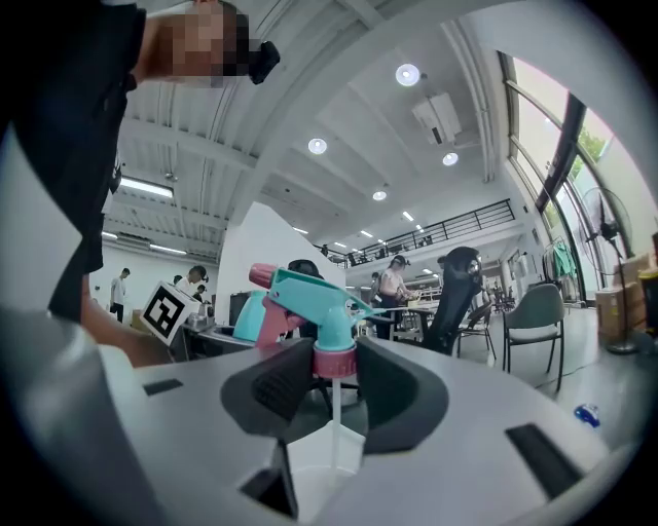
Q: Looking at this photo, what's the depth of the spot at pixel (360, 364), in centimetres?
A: roughly 9.9 cm
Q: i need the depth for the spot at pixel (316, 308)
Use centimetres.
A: roughly 10.8 cm
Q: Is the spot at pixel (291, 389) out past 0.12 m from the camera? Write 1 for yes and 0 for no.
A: 0
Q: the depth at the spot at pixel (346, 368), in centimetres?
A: roughly 9.9 cm
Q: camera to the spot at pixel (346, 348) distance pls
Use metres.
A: roughly 0.103 m
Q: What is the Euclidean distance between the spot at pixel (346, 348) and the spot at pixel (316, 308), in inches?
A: roughly 1.5 in
